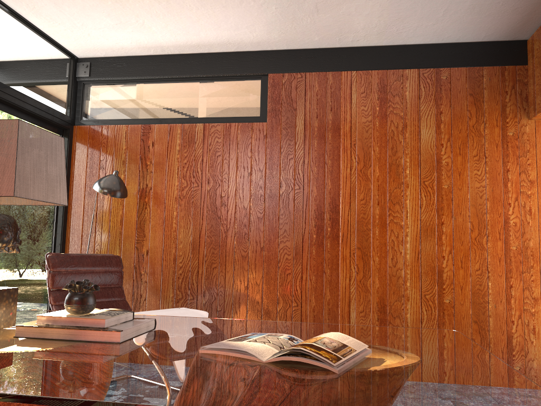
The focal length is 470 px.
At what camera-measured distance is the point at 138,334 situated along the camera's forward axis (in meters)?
1.59

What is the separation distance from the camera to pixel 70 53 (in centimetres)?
399

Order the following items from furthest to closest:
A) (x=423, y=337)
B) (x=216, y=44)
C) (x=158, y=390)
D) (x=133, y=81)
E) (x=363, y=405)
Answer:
1. (x=133, y=81)
2. (x=216, y=44)
3. (x=423, y=337)
4. (x=158, y=390)
5. (x=363, y=405)

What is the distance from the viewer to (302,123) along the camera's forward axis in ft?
12.3

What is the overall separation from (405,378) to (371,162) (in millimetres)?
2648

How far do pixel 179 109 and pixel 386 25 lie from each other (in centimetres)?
177

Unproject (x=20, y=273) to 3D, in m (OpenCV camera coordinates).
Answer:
(-1.86, 0.53, 3.49)

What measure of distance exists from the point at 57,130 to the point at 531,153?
374cm

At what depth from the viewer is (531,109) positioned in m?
3.45

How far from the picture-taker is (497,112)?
11.6 ft

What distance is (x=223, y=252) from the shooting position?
12.2 ft

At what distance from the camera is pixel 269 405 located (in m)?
0.90

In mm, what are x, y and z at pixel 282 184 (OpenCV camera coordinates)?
(99, -149, 3719)

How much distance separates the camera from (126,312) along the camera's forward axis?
1649 mm

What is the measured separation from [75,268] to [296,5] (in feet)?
7.66

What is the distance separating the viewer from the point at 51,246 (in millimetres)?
3858

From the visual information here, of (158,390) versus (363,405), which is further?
(158,390)

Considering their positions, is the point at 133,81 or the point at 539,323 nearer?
the point at 539,323

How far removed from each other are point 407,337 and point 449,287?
1950 mm

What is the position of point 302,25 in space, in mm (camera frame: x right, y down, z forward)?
(233, -1297, 3419)

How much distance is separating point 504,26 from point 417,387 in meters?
3.16

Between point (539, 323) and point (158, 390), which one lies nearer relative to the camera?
point (158, 390)

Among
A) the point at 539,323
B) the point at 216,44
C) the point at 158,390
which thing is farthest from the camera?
the point at 216,44
